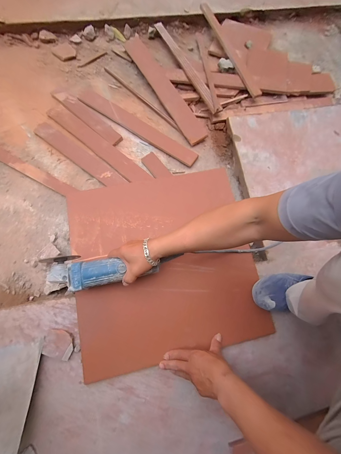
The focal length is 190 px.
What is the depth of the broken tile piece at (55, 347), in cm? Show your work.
Edges: (42, 345), (73, 345)
Real size ≈ 7.8 cm
Size in the image = 73 - 42 = 31 px
Depth = focal length · real size / size in the image = 190 · 7.8 / 31 = 47.8 cm
